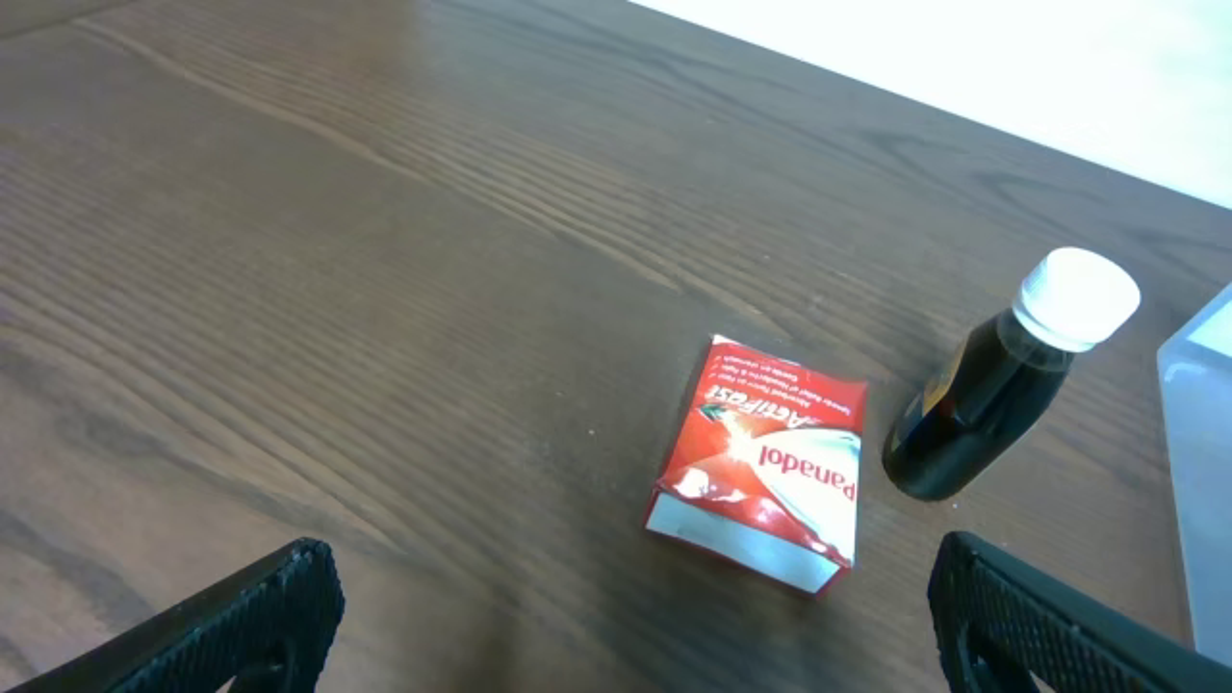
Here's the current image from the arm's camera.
Query: How far into the scene is the white cap at <1080, 297>, counting from the camera? Roughly is fine.
Result: The photo places the white cap at <1080, 297> at a depth of 20 centimeters.
Query: how wide is the white cap at <1080, 297>, more than 7 centimeters? True or false?
Result: False.
Query: How wide does the hand have to open to take the red packet at <755, 497>? Roughly is fine.
Result: The breadth of the red packet at <755, 497> is about 7 centimeters.
Query: How far off is the red packet at <755, 497> from whoever took this picture? Roughly is fine.
Result: The estimated depth of the red packet at <755, 497> from the camera is 22 centimeters.
Query: Measure the straight-line distance from the white cap at <1080, 297> to the red packet at <755, 497>. Roughly is fine.
Result: The direct distance between the white cap at <1080, 297> and the red packet at <755, 497> works out to 12 centimeters.
